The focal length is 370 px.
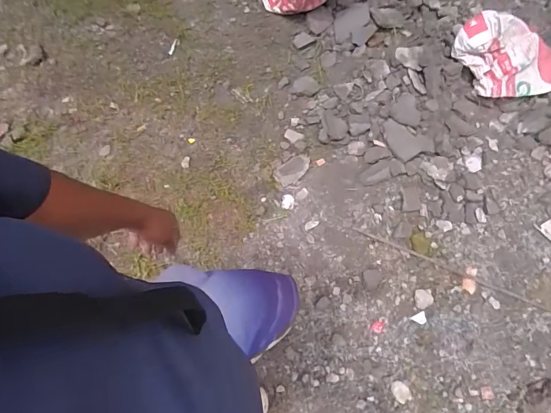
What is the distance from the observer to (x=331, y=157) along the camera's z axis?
5.472ft

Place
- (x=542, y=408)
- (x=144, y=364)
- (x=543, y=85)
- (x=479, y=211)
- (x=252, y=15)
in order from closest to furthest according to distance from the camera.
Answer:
1. (x=144, y=364)
2. (x=542, y=408)
3. (x=479, y=211)
4. (x=543, y=85)
5. (x=252, y=15)

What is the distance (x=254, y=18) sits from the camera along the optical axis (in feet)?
6.658

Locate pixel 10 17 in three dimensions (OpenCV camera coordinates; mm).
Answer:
(-1522, -1094, 2200)

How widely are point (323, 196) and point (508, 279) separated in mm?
803

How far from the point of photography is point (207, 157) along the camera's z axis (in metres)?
1.658

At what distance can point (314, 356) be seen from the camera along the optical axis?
1.342 metres

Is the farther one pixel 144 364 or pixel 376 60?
pixel 376 60

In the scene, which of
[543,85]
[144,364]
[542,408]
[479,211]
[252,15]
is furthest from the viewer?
[252,15]

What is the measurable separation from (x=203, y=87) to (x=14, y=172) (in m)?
1.610

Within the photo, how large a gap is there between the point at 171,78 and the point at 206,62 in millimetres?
189

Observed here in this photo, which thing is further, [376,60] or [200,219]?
[376,60]

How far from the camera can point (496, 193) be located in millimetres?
1589

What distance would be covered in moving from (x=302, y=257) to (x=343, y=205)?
0.961ft

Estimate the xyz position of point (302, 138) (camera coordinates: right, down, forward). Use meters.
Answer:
(0.126, -0.314, 1.709)

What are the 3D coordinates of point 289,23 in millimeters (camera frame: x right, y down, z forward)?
(81, -1009, 2024)

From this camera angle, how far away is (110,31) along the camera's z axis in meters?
1.985

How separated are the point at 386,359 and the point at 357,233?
0.482 m

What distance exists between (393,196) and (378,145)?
251mm

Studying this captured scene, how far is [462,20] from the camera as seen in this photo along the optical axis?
202.3cm

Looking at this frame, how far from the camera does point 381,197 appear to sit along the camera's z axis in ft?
5.222

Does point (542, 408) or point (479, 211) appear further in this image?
point (479, 211)

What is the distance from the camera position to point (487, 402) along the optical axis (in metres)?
1.274
